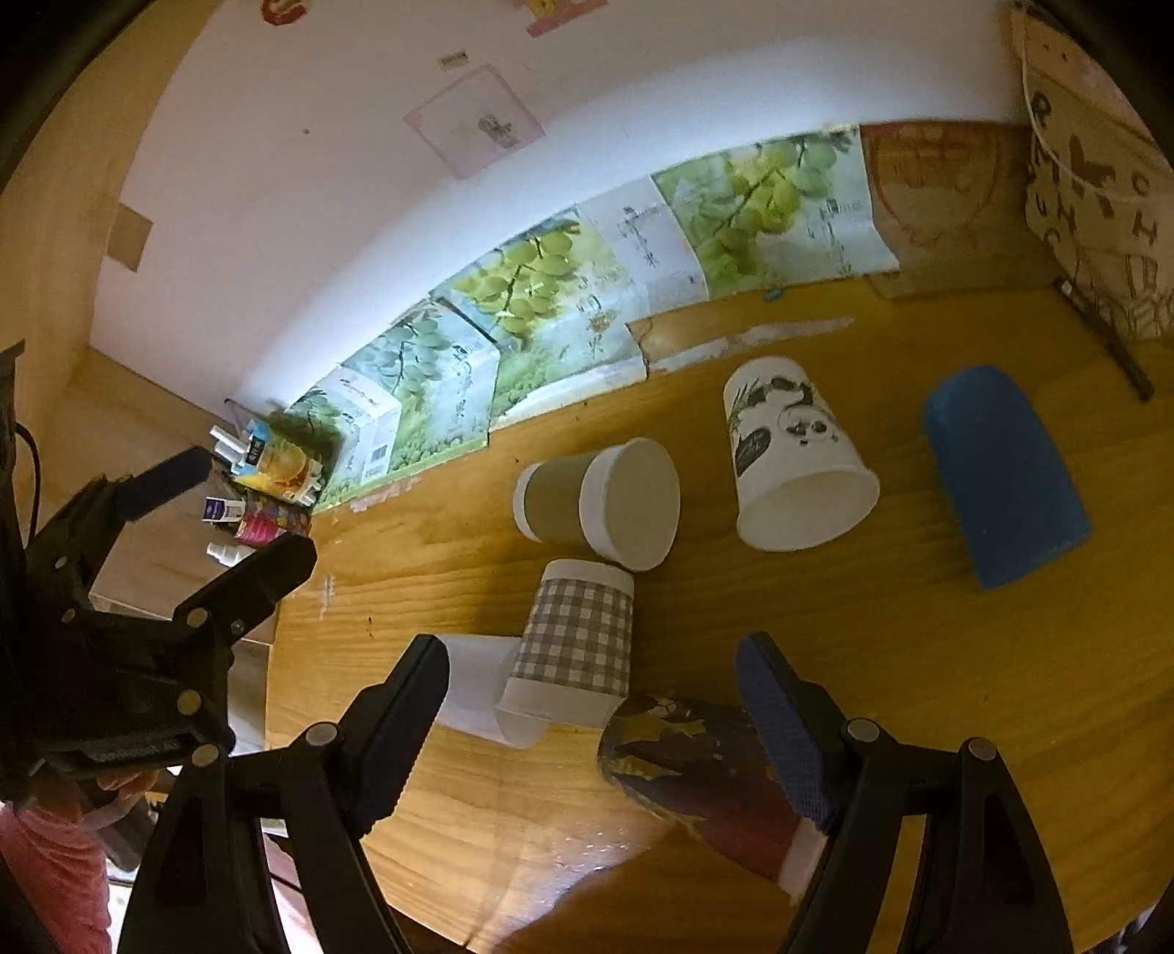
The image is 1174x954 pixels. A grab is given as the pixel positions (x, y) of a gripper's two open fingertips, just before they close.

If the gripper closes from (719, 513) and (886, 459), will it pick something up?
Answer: Yes

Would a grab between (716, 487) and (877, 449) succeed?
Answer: Yes

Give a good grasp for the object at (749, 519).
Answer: [[715, 462], [859, 422]]

